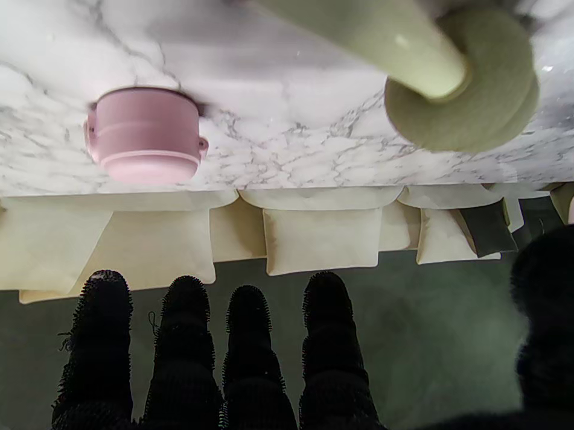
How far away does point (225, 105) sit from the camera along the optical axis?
8.75 inches

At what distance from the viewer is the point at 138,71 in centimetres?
16.6

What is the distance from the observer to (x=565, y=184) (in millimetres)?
1244

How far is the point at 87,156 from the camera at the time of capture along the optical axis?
29.2 centimetres

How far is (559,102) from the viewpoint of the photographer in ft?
0.960

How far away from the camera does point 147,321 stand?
56.7cm

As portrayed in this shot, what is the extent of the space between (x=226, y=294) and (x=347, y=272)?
12.38 inches

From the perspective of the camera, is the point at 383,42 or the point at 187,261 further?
the point at 187,261

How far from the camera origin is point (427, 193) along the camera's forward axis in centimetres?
90.1

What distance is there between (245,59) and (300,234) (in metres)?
0.609

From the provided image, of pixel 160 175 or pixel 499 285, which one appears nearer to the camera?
pixel 160 175

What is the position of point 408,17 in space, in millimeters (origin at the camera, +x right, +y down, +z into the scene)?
(38, -62, 108)

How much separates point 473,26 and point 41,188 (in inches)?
18.49

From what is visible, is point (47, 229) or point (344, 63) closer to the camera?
point (344, 63)

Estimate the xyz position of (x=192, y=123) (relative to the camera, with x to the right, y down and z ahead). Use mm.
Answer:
(-60, -57, 203)

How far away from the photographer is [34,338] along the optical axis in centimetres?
47.5

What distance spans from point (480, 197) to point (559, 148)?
0.585 metres

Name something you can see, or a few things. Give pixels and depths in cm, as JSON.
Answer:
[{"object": "pink lid", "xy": [145, 135], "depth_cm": 18.0}]
